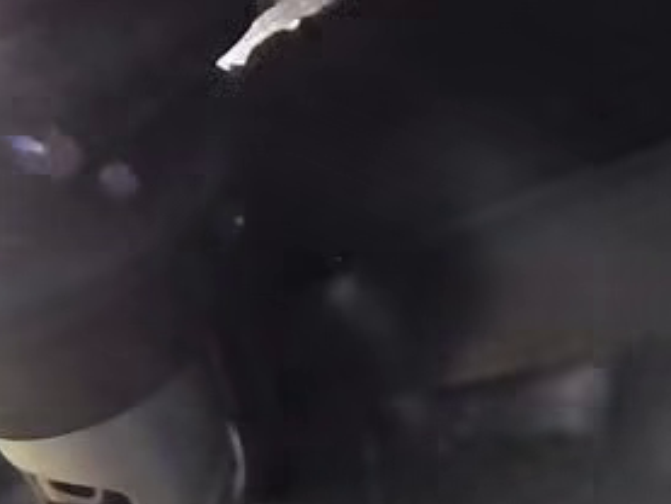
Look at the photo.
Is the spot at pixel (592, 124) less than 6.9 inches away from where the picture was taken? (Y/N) Y.
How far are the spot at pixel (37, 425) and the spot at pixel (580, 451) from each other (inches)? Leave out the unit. 2.8
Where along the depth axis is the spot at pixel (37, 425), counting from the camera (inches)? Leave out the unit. 3.3
